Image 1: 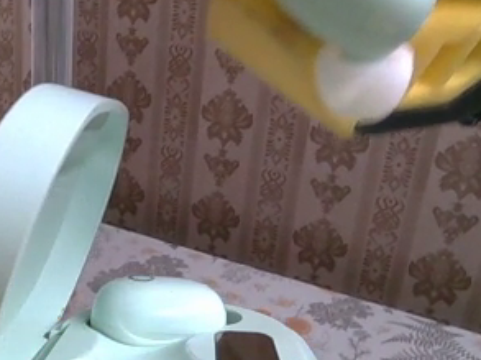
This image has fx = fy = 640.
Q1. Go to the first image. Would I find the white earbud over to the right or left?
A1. Left.

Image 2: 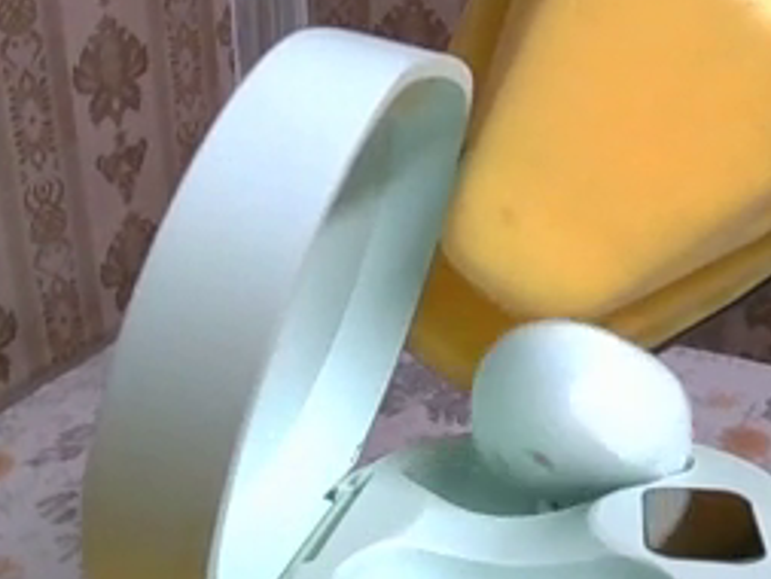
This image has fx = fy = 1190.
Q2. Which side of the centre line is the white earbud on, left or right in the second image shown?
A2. Right.

